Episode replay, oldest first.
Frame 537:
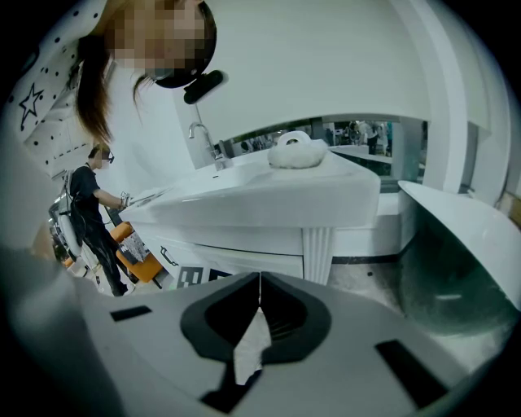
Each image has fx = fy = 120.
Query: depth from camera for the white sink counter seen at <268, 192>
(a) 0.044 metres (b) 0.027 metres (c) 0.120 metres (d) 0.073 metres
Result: c
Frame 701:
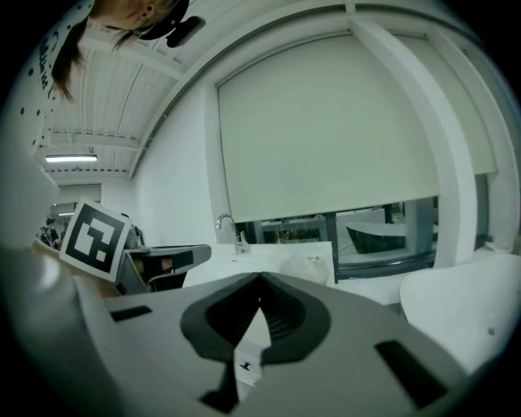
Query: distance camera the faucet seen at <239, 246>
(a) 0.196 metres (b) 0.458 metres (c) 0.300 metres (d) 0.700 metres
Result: d
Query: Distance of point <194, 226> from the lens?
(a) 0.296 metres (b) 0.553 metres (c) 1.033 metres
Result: c
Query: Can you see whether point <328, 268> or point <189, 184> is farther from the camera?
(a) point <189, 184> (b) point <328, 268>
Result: a
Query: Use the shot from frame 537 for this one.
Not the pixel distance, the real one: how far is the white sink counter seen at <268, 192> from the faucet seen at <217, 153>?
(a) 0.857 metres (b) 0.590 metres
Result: b
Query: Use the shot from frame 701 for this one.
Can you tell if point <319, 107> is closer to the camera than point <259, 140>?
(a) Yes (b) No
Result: a
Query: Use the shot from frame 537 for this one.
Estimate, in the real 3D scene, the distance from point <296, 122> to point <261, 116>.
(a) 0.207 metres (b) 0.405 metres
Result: a
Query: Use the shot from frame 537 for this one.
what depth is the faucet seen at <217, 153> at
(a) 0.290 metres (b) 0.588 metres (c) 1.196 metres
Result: b
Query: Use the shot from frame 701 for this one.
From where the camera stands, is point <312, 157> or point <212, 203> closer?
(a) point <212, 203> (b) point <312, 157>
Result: b
